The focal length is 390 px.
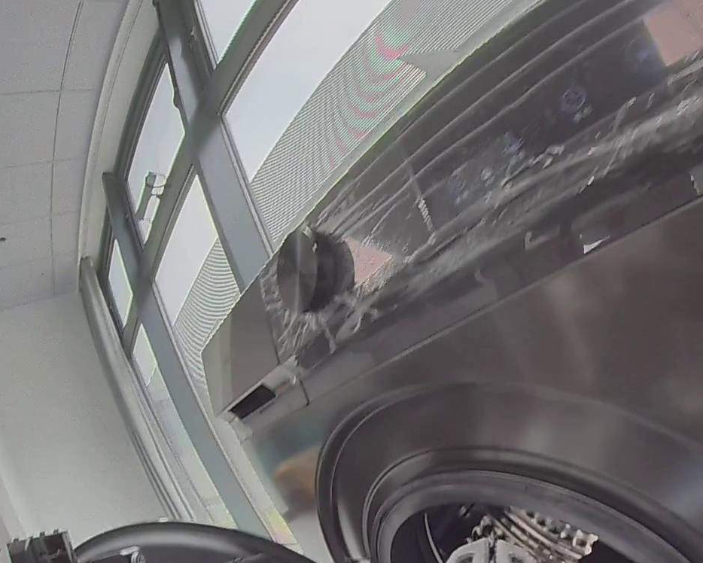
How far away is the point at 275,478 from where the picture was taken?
1.406 feet

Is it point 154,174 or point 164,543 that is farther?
point 154,174

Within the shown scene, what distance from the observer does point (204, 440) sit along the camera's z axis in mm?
2463

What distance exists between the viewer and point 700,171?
4.36 inches

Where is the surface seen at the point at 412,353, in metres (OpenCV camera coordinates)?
(0.036, 0.043, 0.234)

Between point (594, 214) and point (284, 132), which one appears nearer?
point (594, 214)

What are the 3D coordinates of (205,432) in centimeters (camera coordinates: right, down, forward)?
(-98.5, 93.1, 247.4)

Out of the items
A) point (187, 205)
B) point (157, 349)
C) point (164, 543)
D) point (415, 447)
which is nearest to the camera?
point (415, 447)

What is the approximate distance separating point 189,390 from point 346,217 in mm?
2658

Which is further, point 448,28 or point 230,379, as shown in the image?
point 448,28

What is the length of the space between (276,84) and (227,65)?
1.178 feet

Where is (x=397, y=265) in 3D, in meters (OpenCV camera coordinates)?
(0.025, -0.009, 0.224)

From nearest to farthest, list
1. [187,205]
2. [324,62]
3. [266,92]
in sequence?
[324,62]
[266,92]
[187,205]

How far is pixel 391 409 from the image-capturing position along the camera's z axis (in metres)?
0.266

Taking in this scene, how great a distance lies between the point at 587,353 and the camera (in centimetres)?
15.7

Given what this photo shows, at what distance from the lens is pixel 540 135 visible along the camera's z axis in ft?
0.508

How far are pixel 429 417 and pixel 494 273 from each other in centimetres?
11.3

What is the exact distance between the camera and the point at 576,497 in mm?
176

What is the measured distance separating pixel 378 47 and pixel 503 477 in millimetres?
1199

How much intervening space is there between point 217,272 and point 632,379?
76.82 inches

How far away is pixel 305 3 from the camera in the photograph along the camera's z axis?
52.40 inches

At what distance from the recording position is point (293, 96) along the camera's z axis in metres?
1.403

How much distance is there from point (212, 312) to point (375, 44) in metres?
1.474
